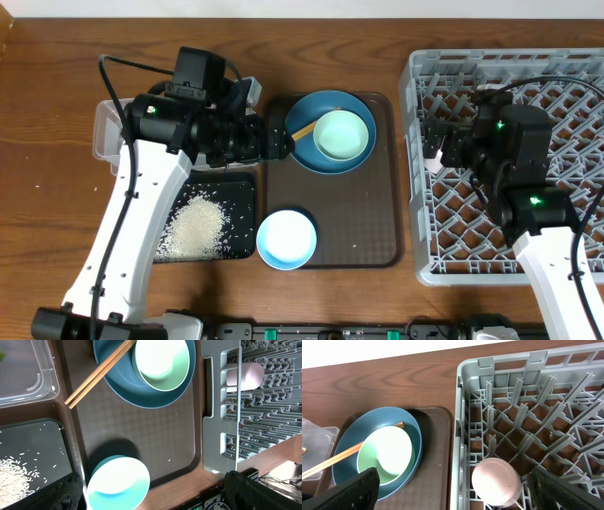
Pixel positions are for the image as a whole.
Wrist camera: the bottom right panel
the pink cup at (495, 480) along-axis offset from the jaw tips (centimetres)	7.6
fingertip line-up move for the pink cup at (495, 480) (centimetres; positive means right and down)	(+5.6, +7.6)
